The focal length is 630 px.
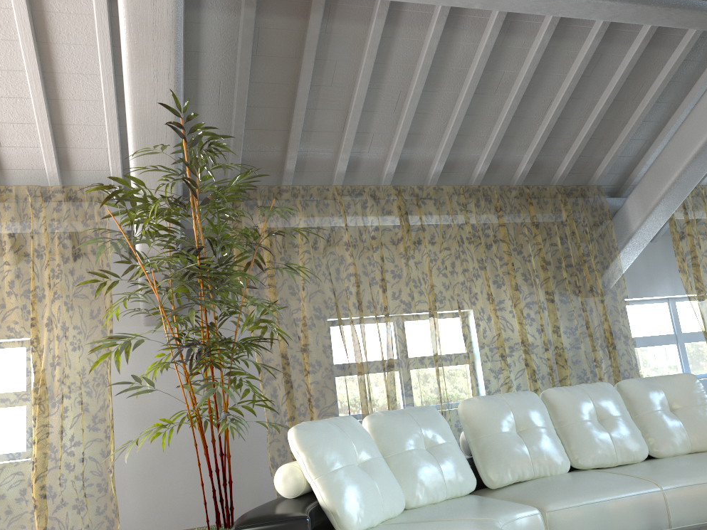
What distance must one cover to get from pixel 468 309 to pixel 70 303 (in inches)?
263

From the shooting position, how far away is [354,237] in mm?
10895

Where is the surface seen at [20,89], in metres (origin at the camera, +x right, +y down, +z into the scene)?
(-2.12, -1.12, 4.03)

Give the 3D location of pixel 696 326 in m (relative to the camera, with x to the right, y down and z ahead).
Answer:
(3.89, 0.69, 7.14)

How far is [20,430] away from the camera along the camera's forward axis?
10757mm

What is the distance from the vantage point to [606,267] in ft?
35.4

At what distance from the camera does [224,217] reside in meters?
4.04

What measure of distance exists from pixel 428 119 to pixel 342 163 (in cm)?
76

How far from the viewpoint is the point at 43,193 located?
11.4m

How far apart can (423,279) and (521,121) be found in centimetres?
482

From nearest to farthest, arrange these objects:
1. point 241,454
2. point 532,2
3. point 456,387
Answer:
point 532,2 → point 241,454 → point 456,387

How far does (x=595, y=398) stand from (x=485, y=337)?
717 cm

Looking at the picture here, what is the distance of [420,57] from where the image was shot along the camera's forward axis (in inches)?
177

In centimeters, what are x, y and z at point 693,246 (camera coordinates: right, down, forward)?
(855, -47, 1583)

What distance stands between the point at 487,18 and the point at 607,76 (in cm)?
131

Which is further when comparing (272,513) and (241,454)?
(241,454)

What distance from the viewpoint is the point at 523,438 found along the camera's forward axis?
297cm

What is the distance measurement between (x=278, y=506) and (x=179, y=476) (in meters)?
3.28

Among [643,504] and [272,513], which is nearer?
[272,513]

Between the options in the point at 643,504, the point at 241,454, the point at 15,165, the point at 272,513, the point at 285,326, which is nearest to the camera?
the point at 272,513

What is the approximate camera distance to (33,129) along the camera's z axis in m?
4.27

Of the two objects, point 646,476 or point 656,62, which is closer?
point 646,476

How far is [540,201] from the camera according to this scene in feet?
34.4
